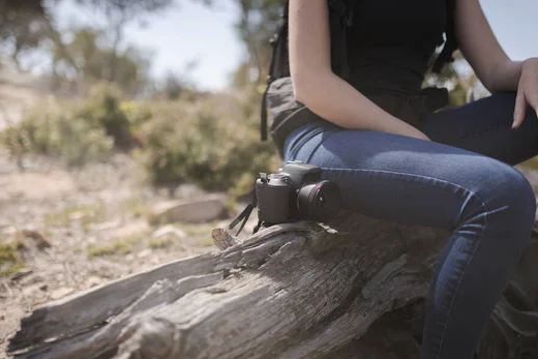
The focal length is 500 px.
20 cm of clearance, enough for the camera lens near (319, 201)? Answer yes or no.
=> yes
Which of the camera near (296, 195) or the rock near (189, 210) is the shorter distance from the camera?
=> the camera
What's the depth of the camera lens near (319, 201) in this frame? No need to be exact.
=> 85 cm
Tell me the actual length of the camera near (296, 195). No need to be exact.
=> 15 cm
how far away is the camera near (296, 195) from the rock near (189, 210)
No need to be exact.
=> 121 cm
